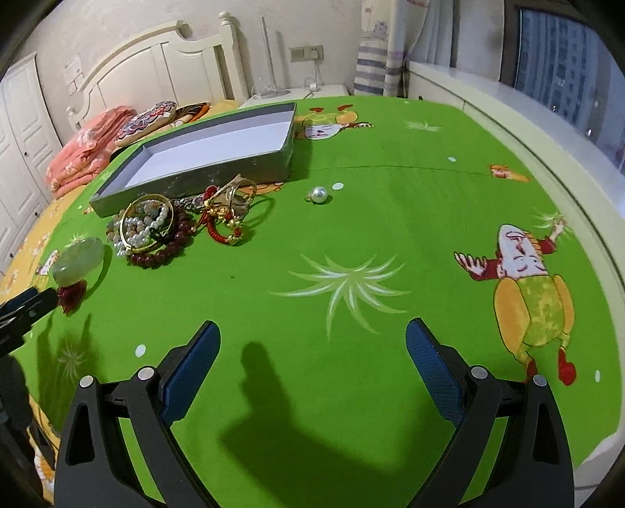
Input: depth of the loose pearl @ <318, 194>
No need to be exact.
Output: 8 inches
Input: What's the camera depth reading for the green cartoon-print cloth @ <371, 235>? No need to be exact.
Output: 7 inches
Input: Is pixel <386, 116> nearer to the point the photo was taken from than the box @ <203, 174>?
Output: nope
Input: At what distance from the camera does pixel <161, 319> appear? No need to be exact.
Output: 6 inches
Input: Any idea how far the green cartoon-print cloth @ <371, 235> is from the box @ <203, 174>? No need to be exact.
Output: 7 inches
Input: Work out how far pixel <385, 106> is from the camera's viewpoint. No need to be exact.
Output: 14 inches
Input: Please identify which of pixel <190, 139> and pixel <249, 259> is nearest the camera.
Output: pixel <249, 259>
